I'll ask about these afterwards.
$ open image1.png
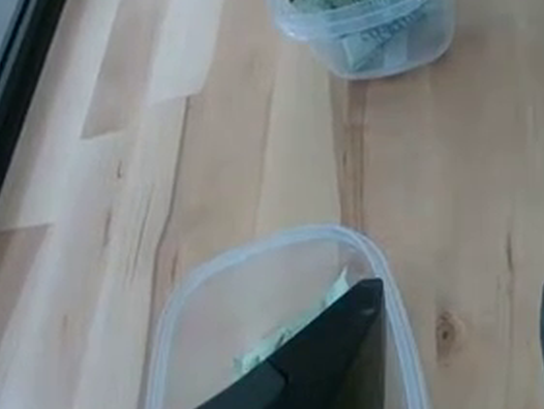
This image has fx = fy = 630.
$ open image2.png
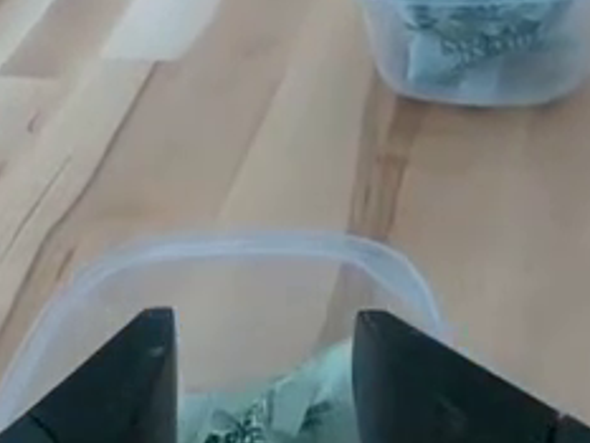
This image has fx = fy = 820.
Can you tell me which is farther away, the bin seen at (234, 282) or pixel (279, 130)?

pixel (279, 130)

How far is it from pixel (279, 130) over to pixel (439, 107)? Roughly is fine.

5 cm

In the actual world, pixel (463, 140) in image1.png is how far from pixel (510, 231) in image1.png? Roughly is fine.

5 cm

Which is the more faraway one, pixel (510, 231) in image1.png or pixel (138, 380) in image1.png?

pixel (138, 380) in image1.png

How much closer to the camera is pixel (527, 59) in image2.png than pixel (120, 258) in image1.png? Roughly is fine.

8 cm

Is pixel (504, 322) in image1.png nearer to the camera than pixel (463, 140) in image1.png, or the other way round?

pixel (504, 322) in image1.png

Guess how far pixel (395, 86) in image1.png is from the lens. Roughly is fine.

30 cm

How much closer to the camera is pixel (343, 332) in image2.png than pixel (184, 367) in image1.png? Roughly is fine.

7 cm

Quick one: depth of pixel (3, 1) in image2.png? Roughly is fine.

38 cm

